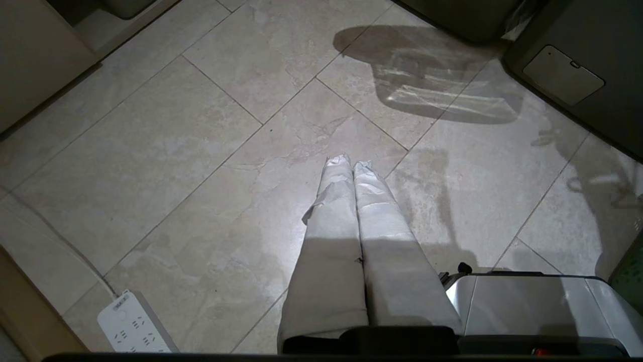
What's the straight distance from the point at (498, 255) over to the white power strip near (133, 324), in millimetres? Just the number. 861
From the point at (526, 284), how far is the point at (71, 305), in millimetres? Just the number. 933
Determine whether the point at (71, 305) or the point at (526, 284) is closer to the camera. point at (526, 284)
Give the depth of the white power strip near (133, 324) relative to the camera. (Unit: millimetres) Just the number. 710
In this photo, does the point at (339, 49) lie less than 500 millimeters from the point the shot was taken from? no
Which has the larger distance to the camera, the point at (269, 42) or the point at (31, 274)? point at (269, 42)
Are the camera and the point at (498, 255) separated by more than 400 millimeters? yes
